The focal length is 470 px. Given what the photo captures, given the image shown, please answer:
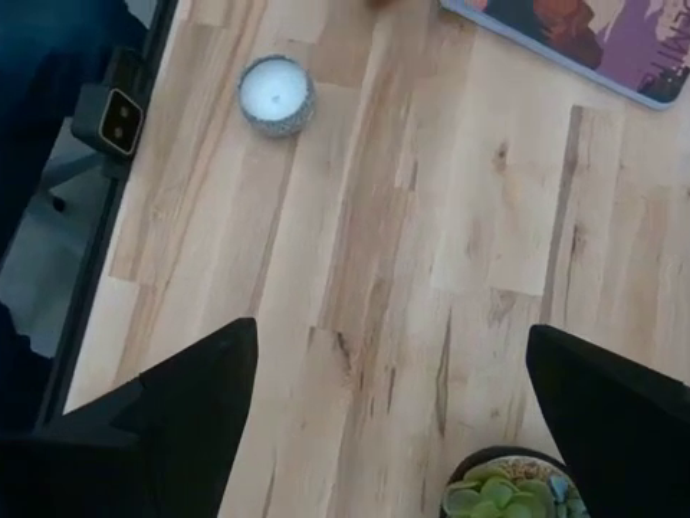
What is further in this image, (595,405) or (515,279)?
(515,279)

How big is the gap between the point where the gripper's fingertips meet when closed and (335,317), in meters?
0.272

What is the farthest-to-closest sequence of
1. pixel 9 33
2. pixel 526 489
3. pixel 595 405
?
1. pixel 9 33
2. pixel 526 489
3. pixel 595 405

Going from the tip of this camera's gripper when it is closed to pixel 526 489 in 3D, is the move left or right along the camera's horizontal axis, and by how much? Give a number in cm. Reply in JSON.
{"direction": "right", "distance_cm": 9.9}

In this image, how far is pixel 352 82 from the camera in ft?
1.336

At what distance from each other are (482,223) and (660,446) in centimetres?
32.6

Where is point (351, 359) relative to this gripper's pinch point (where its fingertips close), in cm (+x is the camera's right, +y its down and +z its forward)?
(-0.7, 6.1, 26.4)

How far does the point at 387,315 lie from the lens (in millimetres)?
376

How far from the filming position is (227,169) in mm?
405

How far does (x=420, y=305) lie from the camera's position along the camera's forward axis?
0.375 meters

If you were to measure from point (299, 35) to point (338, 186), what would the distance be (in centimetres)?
14.5

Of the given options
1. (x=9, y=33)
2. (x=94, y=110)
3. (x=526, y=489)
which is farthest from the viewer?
(x=9, y=33)

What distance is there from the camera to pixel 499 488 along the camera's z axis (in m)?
0.281

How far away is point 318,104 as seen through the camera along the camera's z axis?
40.7 cm

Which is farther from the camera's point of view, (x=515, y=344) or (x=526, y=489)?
(x=515, y=344)

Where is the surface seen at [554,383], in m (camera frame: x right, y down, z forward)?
(0.043, 0.025, 0.094)

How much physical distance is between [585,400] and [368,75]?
374 mm

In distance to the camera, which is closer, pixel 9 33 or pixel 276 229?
pixel 276 229

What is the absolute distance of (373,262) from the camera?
38.3cm

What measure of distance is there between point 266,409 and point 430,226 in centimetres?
19.9

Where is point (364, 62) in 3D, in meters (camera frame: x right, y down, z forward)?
(0.017, -0.172, 0.409)

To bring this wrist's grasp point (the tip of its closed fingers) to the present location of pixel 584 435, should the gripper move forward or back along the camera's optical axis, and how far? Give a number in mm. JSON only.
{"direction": "back", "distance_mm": 25}

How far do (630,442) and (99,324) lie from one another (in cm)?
41.0

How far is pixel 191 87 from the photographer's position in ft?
1.373

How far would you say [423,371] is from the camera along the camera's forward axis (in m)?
0.367

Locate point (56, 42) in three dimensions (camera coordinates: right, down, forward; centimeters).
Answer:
(-38.1, -28.6, 61.7)

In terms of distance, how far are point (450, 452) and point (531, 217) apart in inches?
7.78
